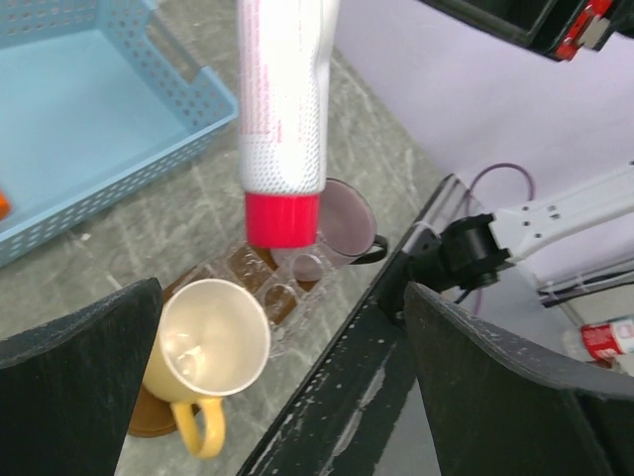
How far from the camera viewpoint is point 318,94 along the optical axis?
0.472 feet

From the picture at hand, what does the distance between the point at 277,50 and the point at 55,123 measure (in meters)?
0.38

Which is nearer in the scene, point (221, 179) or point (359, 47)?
point (221, 179)

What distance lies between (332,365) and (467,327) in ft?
1.35

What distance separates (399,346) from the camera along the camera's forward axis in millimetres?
564

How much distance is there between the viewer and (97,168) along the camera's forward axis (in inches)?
16.61

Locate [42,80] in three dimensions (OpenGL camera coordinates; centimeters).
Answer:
(-28.3, 16.2, -42.5)

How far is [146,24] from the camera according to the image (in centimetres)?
45.5

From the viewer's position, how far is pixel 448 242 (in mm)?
564

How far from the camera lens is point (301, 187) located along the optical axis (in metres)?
0.14

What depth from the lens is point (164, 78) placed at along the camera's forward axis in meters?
0.48

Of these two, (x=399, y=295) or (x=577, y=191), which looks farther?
(x=399, y=295)

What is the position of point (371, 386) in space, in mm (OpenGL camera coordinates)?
(65, -177, -511)

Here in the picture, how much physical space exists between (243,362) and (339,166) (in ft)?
1.31

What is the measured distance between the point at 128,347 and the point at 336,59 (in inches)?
29.66

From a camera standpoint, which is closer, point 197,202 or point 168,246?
point 168,246

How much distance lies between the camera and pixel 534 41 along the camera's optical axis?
15.1 cm
